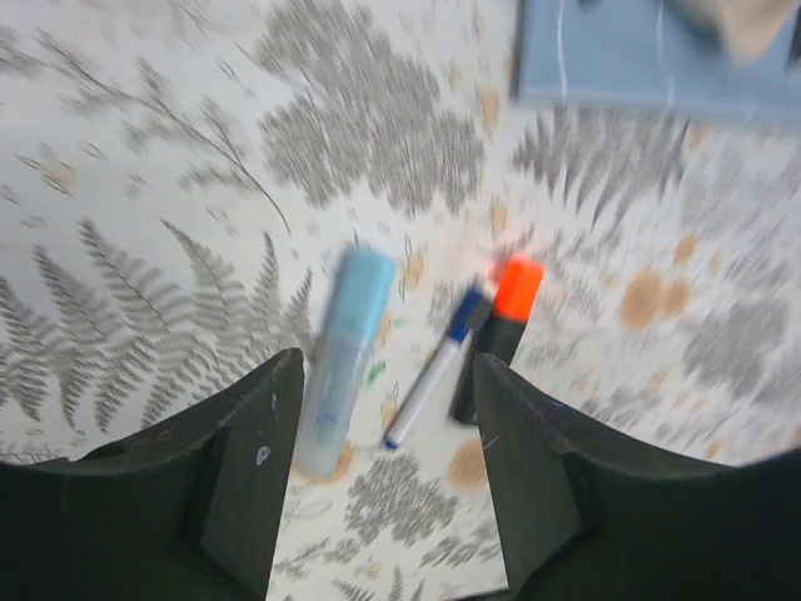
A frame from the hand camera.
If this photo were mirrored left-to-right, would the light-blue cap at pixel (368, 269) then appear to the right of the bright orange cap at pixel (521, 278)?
yes
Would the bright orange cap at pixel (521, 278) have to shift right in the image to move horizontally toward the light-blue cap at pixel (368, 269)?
no
